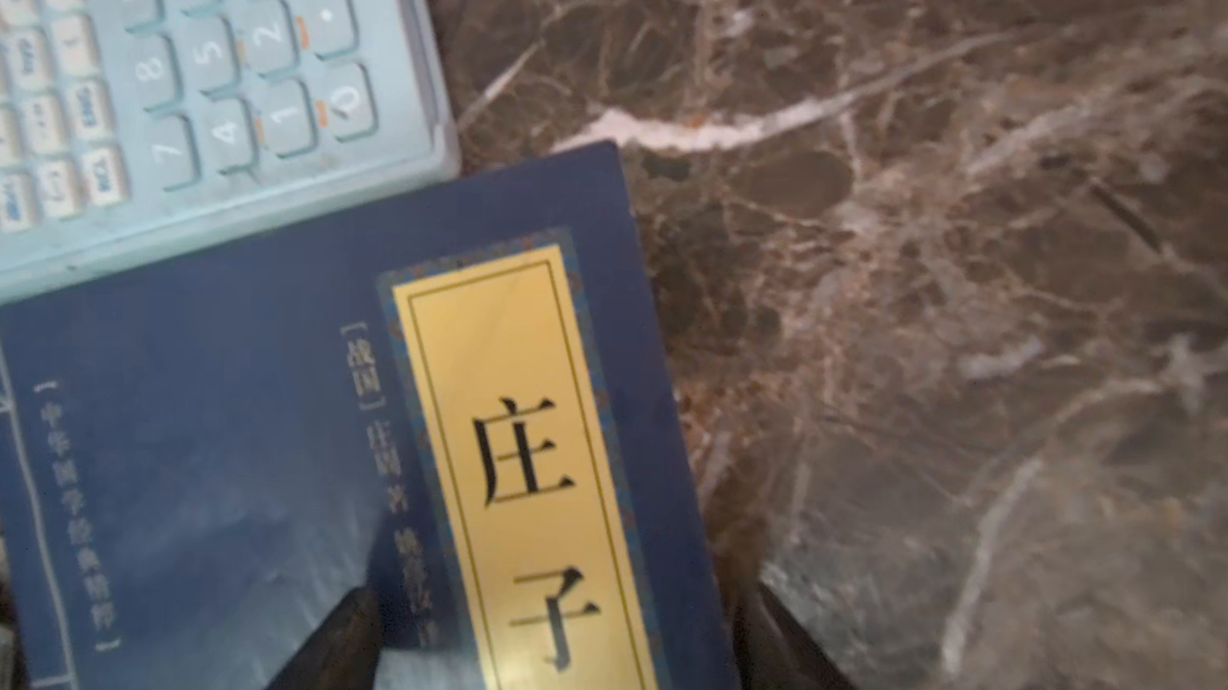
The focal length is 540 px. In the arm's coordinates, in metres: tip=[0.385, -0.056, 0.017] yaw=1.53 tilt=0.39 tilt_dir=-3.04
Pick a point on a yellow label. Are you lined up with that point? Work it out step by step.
Yellow label: at (491, 331)
Where the gripper would land: (556, 572)
Gap right in the image ≈ -0.010 m
Gap up in the image ≈ 0.042 m
Image right, in the arm's axes = (cos(yaw), sin(yaw)) = (cos(1.53), sin(1.53)) = (0.041, 0.999)
Image up, in the arm's axes = (-sin(yaw), cos(yaw)) = (-0.999, 0.041)
Move = gap right × image right + gap up × image up = -0.010 × (0.041, 0.999) + 0.042 × (-0.999, 0.041) = (-0.042, -0.008) m
Target = tip + move = (0.385, -0.056) + (-0.042, -0.008) = (0.343, -0.064) m
Length of the move = √((-0.042)² + (-0.008)²) = 0.043 m
Lined up (within 0.02 m)? 0.043 ≥ 0.02, so no
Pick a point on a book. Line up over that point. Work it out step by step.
Book: at (358, 397)
Where the gripper would land: (556, 572)
Gap right in the image ≈ -0.031 m
Gap up in the image ≈ 0.032 m
Image right, in the arm's axes = (cos(yaw), sin(yaw)) = (cos(1.53), sin(1.53)) = (0.041, 0.999)
Image up, in the arm's axes = (-sin(yaw), cos(yaw)) = (-0.999, 0.041)
Move = gap right × image right + gap up × image up = -0.031 × (0.041, 0.999) + 0.032 × (-0.999, 0.041) = (-0.033, -0.030) m
Target = tip + move = (0.385, -0.056) + (-0.033, -0.030) = (0.352, -0.086) m
Length of the move = √((-0.033)² + (-0.030)²) = 0.045 m
Already lined up (within 0.02 m)? 0.045 ≥ 0.02, so no
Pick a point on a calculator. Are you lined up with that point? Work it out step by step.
Calculator: at (112, 40)
Where the gripper would land: (556, 572)
Gap right in the image ≈ -0.078 m
Gap up in the image ≈ 0.086 m
Image right, in the arm's axes = (cos(yaw), sin(yaw)) = (cos(1.53), sin(1.53)) = (0.041, 0.999)
Image up, in the arm's axes = (-sin(yaw), cos(yaw)) = (-0.999, 0.041)
Move = gap right × image right + gap up × image up = -0.078 × (0.041, 0.999) + 0.086 × (-0.999, 0.041) = (-0.089, -0.074) m
Target = tip + move = (0.385, -0.056) + (-0.089, -0.074) = (0.296, -0.130) m
Length of the move = √((-0.089)² + (-0.074)²) = 0.116 m
Lined up (within 0.02 m)? 0.116 ≥ 0.02, so no
